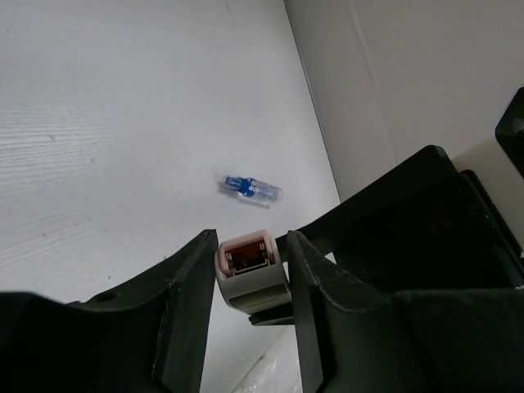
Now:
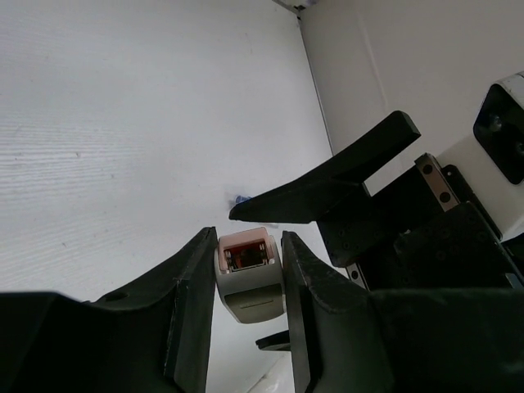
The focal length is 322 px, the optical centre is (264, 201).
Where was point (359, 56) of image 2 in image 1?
[345, 28]
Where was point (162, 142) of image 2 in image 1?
[144, 123]
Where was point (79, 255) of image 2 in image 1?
[61, 245]
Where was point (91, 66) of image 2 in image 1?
[59, 40]
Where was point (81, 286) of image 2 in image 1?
[66, 279]
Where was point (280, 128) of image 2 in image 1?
[267, 105]
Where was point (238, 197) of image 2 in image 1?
[228, 178]
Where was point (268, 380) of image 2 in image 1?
[266, 360]
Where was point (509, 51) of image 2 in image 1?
[498, 18]
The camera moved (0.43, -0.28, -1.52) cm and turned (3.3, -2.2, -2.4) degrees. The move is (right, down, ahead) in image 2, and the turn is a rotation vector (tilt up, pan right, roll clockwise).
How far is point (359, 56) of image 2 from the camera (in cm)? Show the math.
Match in image 1: (345, 28)
Lens distortion: small
With the camera's turn undone = (345, 28) rotated by (-3.3, 2.2, 2.4) degrees = (362, 53)
Disparity in x = 362 - 359 = 3 px, too small to triangulate
Depth by eye ≈ 85.4 cm
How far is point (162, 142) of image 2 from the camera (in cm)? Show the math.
Match in image 1: (144, 123)
Lens distortion: small
With the camera's turn undone = (144, 123) rotated by (-3.3, 2.2, 2.4) degrees = (162, 139)
Disparity in y = 139 - 142 = -3 px, too small to triangulate
Depth by eye ≈ 41.9 cm
